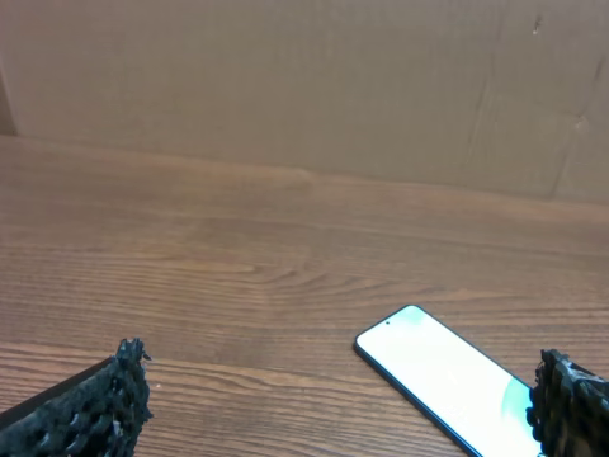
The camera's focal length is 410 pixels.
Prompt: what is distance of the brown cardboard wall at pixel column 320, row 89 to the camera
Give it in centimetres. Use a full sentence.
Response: The brown cardboard wall at pixel column 320, row 89 lies at roughly 56.7 cm from the camera.

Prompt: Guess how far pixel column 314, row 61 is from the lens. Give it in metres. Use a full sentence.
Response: The distance from the camera to pixel column 314, row 61 is 0.550 m.

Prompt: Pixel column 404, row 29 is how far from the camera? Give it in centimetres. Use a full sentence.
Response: In this image, the depth of pixel column 404, row 29 is roughly 51.7 cm.

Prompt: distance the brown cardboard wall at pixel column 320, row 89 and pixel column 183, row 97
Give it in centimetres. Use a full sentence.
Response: The distance of the brown cardboard wall at pixel column 320, row 89 from pixel column 183, row 97 is about 19.4 cm.

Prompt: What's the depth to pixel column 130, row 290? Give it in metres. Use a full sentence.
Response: Seen from the camera, pixel column 130, row 290 lies at a depth of 0.371 m.

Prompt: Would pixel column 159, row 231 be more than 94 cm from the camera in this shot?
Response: No.

